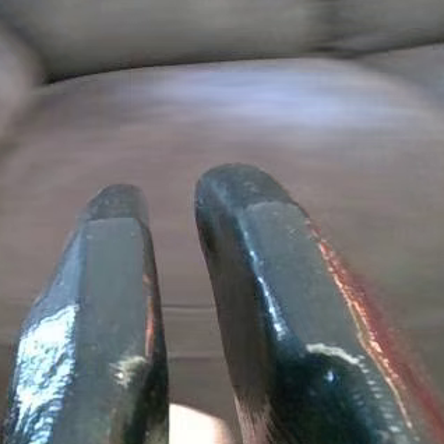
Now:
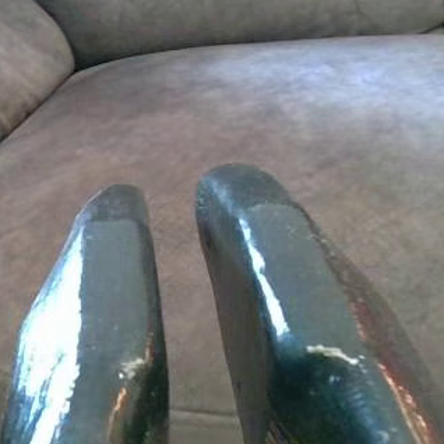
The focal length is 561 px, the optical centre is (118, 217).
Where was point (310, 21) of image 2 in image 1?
[225, 47]
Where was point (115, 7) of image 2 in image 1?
[71, 37]
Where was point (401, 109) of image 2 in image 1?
[289, 119]
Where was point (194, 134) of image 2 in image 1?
[155, 140]
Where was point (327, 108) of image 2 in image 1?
[242, 119]
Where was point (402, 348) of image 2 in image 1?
on the gripper
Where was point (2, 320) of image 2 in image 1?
[45, 266]
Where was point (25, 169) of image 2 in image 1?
[38, 168]
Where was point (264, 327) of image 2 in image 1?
on the gripper
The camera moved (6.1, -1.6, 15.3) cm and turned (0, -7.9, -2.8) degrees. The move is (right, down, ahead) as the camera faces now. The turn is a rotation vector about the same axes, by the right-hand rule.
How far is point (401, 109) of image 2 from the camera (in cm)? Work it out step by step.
Match in image 1: (289, 119)
Lens distortion: small
Without the rotation = (289, 119) rotated by (0, 7.9, 2.8) degrees = (383, 125)
Parallax in x = 383 - 401 = -18 px
Pixels from centre = 383 - 118 = 265 px
Depth = (focal length × move right - pixels from centre × move ahead) / parallax = (561 × 6.1 - 265 × 15.3) / (-18) = (3422.1 - 4054.5) / (-18) = -632.4 / (-18) = 35.1 cm
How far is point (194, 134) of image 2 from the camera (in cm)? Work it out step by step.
Match in image 1: (155, 140)
Lens distortion: small
Without the rotation = (155, 140) rotated by (0, 7.9, 2.8) degrees = (238, 142)
Parallax in x = 238 - 194 = 44 px
Pixels from centre = 238 - 118 = 120 px
Depth = (focal length × move right - pixels from centre × move ahead) / parallax = (561 × 6.1 - 120 × 15.3) / 44 = (3422.1 - 1836) / 44 = 1586.1 / 44 = 36.0 cm
